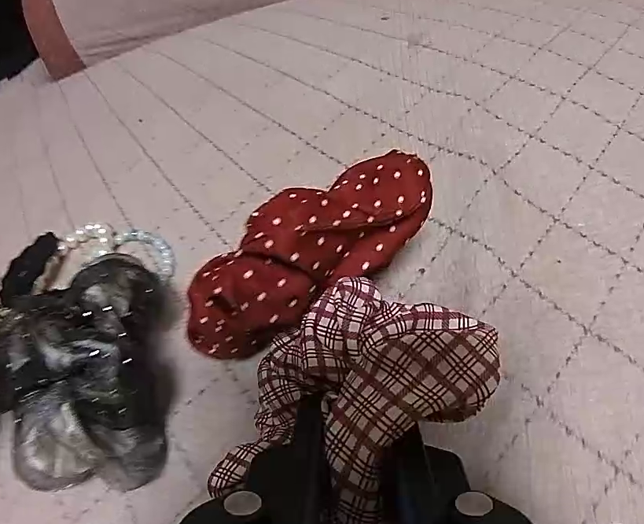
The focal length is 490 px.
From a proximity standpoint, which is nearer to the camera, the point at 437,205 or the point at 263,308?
the point at 263,308

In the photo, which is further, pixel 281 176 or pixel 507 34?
pixel 507 34

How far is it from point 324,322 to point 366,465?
0.136 feet

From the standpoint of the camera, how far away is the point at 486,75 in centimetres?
24.5

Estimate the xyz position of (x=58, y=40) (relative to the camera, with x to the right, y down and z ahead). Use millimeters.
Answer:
(-336, -283, 502)

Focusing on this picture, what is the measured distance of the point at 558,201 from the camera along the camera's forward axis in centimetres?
18.2

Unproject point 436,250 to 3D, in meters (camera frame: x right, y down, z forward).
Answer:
(0.045, -0.005, 0.187)

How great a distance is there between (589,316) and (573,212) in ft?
0.159

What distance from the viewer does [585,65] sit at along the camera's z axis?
0.751 ft

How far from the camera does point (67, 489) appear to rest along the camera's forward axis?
17.1cm

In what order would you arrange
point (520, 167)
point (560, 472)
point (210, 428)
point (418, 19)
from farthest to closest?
point (418, 19) > point (520, 167) > point (210, 428) > point (560, 472)

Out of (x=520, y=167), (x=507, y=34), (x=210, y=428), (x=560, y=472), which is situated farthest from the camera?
(x=507, y=34)

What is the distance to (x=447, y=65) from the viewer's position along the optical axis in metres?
0.262

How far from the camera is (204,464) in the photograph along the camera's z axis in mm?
162

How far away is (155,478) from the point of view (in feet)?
0.538

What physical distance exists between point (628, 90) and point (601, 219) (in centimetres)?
9.8

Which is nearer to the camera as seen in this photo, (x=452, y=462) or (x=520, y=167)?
(x=452, y=462)

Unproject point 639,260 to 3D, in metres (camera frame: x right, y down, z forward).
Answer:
(0.119, -0.002, 0.154)

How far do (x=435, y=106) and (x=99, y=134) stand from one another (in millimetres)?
262

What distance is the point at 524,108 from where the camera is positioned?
0.221m

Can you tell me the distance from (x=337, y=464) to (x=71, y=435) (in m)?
0.116

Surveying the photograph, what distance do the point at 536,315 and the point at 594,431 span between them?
47mm

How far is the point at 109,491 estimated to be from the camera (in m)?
0.166
